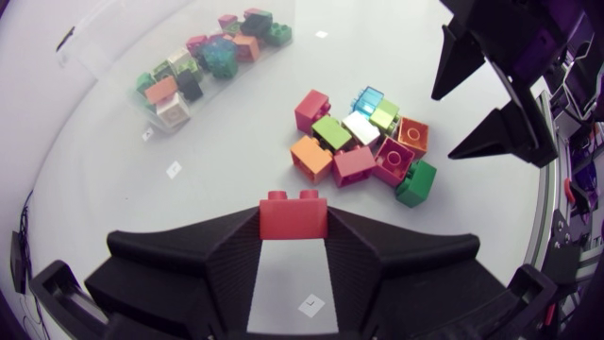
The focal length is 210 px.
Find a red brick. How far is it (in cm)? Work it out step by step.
Position in the image: (293, 216)
Edge pixels: (293, 198), (293, 239)
Apparent span = 239 - 198 = 41 px
Physical span ~ 2.0 cm
Distance from the camera = focal length * physical span / apparent span = 210 * 2.0 / 41 = 10.2 cm
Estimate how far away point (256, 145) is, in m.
0.217
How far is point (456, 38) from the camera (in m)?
0.130
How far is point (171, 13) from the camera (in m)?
0.442
